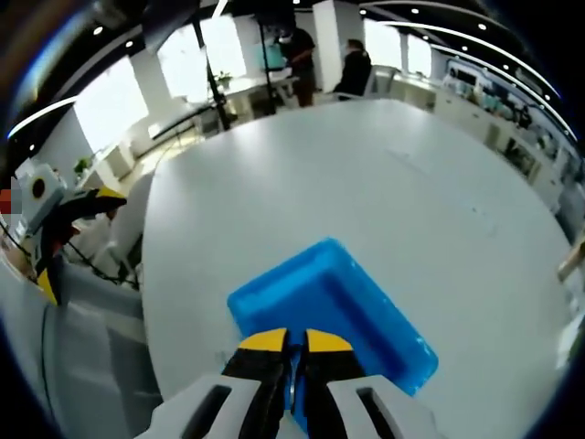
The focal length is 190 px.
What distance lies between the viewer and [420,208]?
0.278m

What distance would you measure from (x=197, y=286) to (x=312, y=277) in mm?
157

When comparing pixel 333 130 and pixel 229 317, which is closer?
pixel 229 317

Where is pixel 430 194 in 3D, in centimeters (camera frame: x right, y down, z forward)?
(25.8, -8.0, 29.7)

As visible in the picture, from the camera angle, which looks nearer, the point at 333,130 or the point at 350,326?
the point at 350,326

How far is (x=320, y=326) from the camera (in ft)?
0.632

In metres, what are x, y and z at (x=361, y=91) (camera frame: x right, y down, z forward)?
(0.557, -1.197, 1.208)

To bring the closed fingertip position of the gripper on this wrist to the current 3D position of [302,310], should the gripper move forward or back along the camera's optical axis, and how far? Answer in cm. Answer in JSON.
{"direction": "forward", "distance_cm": 8.1}

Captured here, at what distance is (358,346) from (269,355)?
0.143 meters

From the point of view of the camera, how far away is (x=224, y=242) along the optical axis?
0.921 ft

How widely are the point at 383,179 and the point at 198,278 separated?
358 millimetres

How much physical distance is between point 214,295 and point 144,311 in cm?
13.4

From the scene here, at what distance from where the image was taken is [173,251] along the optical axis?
284mm

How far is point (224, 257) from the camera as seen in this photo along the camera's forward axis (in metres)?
0.264

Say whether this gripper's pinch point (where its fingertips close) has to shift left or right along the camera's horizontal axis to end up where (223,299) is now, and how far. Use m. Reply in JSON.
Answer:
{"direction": "left", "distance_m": 0.094}

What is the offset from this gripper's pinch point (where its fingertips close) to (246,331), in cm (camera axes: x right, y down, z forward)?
(-4.6, 2.2, 2.6)

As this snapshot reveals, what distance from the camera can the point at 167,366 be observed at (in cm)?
16.9

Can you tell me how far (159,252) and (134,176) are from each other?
11.015 ft

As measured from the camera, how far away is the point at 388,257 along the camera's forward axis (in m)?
0.234

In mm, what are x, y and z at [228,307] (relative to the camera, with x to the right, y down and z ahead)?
(-82, 88, 218)

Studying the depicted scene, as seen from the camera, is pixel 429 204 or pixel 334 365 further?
pixel 429 204

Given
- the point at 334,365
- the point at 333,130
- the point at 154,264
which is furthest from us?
the point at 333,130

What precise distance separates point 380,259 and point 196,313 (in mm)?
250

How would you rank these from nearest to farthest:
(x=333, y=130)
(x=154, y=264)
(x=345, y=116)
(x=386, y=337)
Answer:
1. (x=386, y=337)
2. (x=154, y=264)
3. (x=333, y=130)
4. (x=345, y=116)

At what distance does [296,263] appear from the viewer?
191 millimetres

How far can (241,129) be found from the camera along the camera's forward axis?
58.3 cm

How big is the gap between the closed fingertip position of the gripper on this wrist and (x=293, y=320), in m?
0.080
